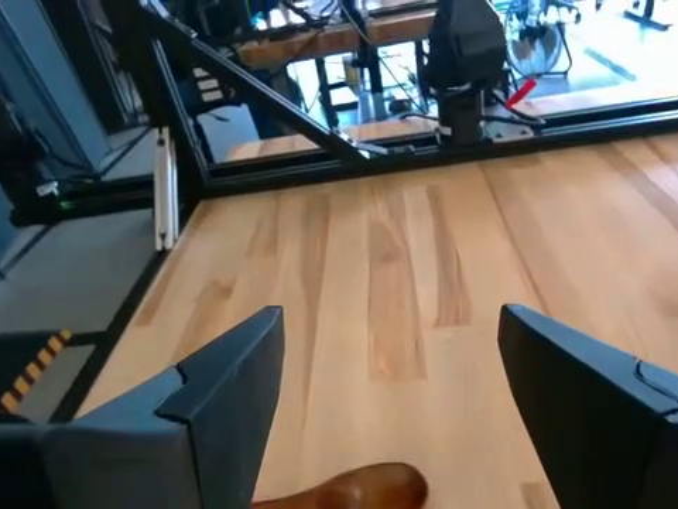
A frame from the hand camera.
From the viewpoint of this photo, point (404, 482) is 25.1 centimetres away.
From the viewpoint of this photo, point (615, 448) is 6.7 centimetres away.
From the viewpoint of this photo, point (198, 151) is 60.3 centimetres away.
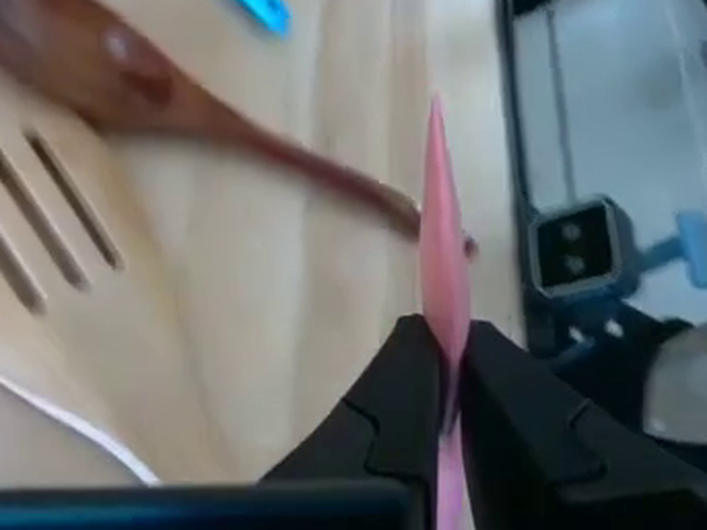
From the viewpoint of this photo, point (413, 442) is 6.7 centimetres away.
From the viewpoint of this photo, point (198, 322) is 20.2 centimetres away.
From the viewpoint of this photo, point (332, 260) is 24.8 centimetres away.
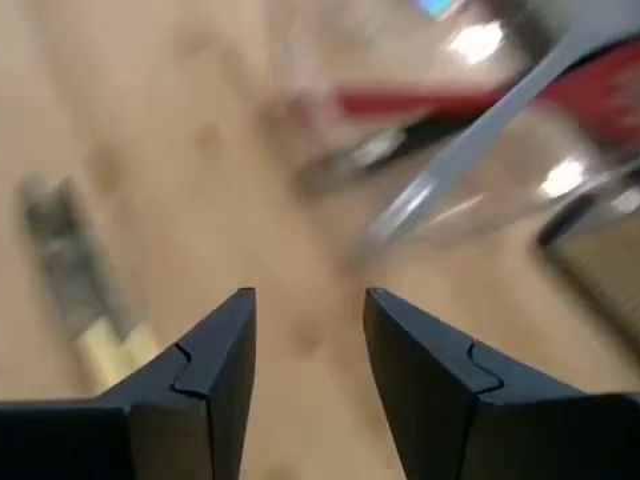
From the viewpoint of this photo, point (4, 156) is 24.9 centimetres away.
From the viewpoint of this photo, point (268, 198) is 27.9 centimetres away.
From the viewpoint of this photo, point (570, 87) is 27.0 centimetres away.
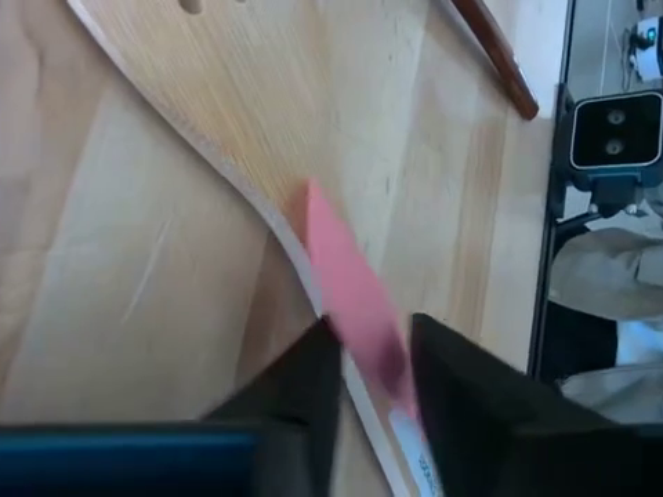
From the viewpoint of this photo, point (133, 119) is 6.2 centimetres away.
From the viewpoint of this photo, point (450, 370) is 7.7 centimetres away.
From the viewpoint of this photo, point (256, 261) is 8.0 centimetres away.
